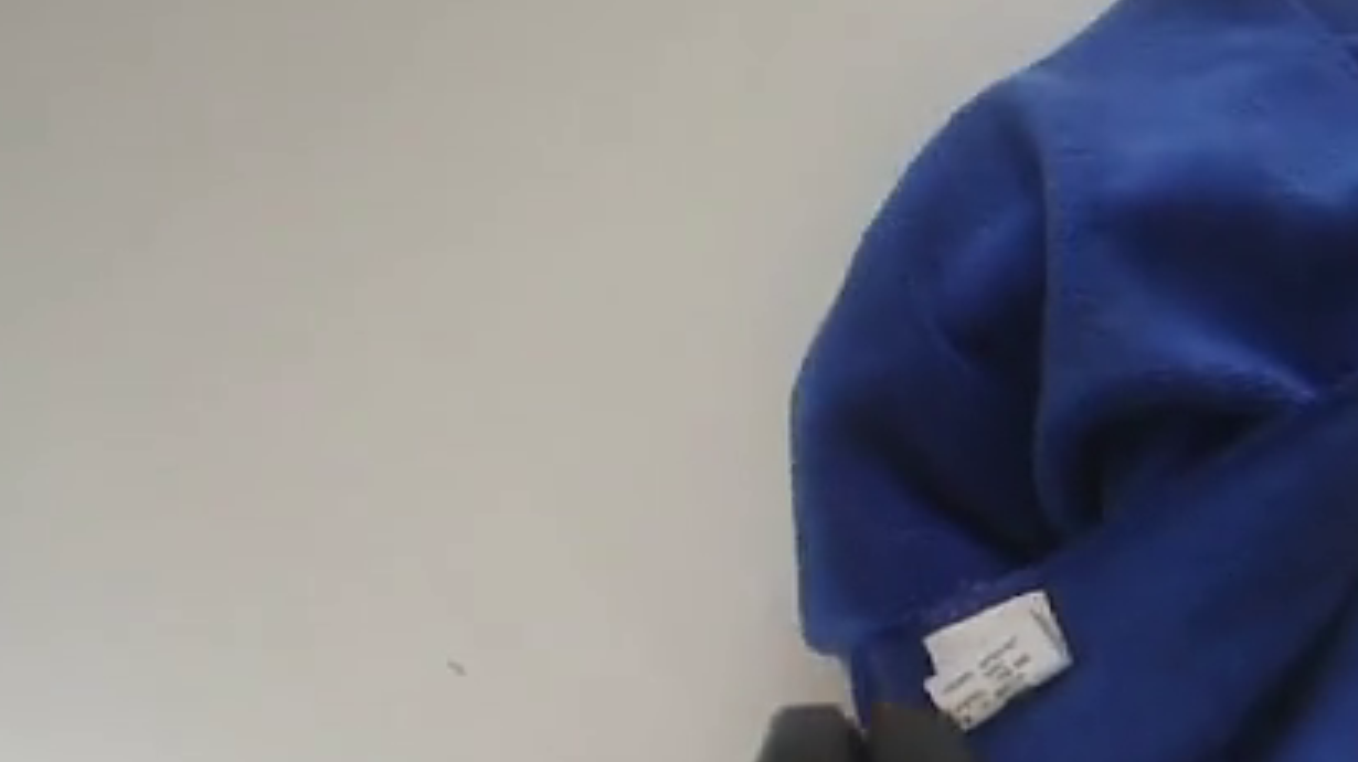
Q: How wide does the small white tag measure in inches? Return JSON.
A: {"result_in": 0.7}
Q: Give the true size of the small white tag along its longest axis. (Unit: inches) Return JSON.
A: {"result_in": 1.2}
